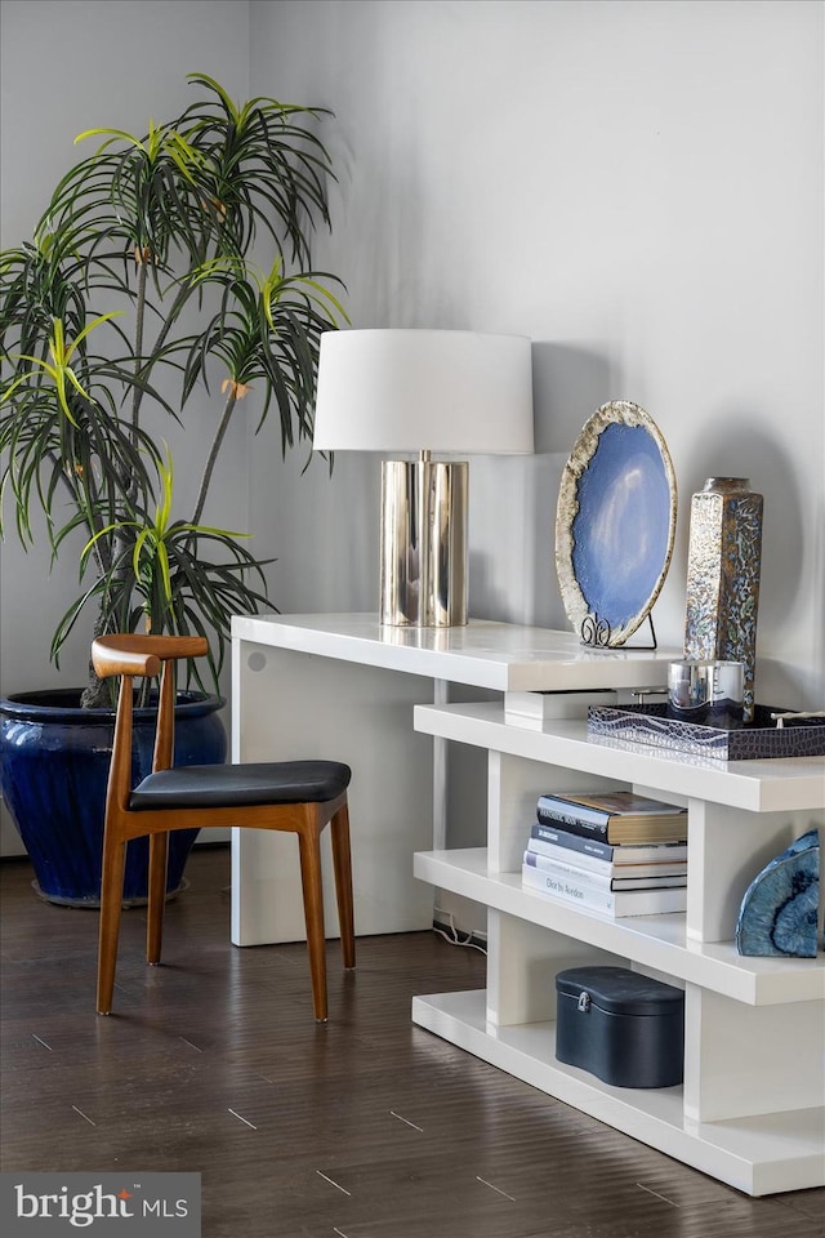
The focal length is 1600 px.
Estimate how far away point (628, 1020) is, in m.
2.564
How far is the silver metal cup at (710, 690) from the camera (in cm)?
249.8
